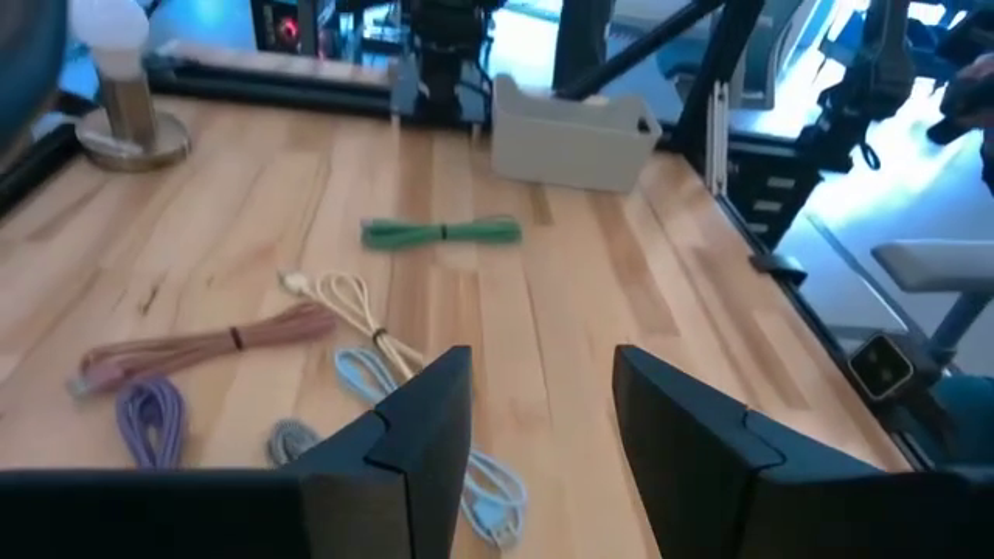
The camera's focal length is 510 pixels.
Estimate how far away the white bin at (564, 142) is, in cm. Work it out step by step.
True size ≈ 18.6 cm
Opposite edges: (493, 124), (652, 151)
Size in the image = sqrt((652 - 493)^2 + (151 - 124)^2) = 161 px
Depth = focal length * true size / size in the image = 510 * 18.6 / 161 = 58.9 cm
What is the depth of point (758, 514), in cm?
5.7
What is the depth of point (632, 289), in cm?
48.7
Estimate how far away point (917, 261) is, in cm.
67.2
